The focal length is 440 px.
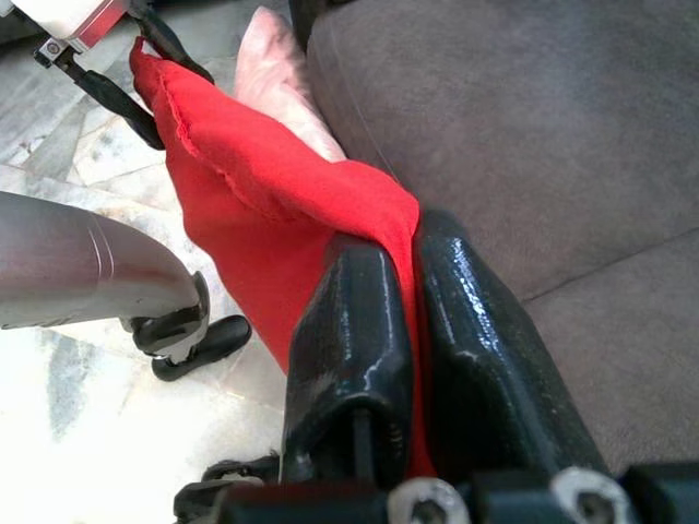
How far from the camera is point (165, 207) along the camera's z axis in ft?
2.87

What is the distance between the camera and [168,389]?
0.73 meters

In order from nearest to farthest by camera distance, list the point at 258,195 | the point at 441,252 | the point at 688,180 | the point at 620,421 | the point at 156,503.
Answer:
1. the point at 441,252
2. the point at 258,195
3. the point at 620,421
4. the point at 688,180
5. the point at 156,503

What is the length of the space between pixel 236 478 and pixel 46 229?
432mm

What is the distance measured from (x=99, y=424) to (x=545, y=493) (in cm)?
83.2

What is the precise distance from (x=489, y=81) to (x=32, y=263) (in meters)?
0.47

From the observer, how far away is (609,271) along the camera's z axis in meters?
0.42

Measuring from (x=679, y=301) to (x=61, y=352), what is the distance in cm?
91.8

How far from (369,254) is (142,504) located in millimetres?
770

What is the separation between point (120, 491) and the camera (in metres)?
0.67

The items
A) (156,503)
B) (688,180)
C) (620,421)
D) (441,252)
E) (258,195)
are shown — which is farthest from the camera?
(156,503)

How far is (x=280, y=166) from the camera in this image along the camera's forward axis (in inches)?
3.72

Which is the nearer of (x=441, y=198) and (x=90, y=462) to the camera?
(x=441, y=198)

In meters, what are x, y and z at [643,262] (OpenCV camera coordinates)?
(0.283, 0.006, 0.420)

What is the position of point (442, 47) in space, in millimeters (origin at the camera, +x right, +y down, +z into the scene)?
(109, -247, 514)

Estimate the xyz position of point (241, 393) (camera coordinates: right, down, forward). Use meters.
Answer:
(-0.178, 0.225, 0.718)

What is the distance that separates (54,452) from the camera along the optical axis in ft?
2.31

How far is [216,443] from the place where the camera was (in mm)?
686

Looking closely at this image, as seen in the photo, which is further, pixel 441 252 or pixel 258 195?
pixel 258 195

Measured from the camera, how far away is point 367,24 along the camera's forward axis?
0.55 metres

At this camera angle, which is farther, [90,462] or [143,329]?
[90,462]

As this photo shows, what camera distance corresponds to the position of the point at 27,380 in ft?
2.50

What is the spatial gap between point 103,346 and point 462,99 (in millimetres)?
721
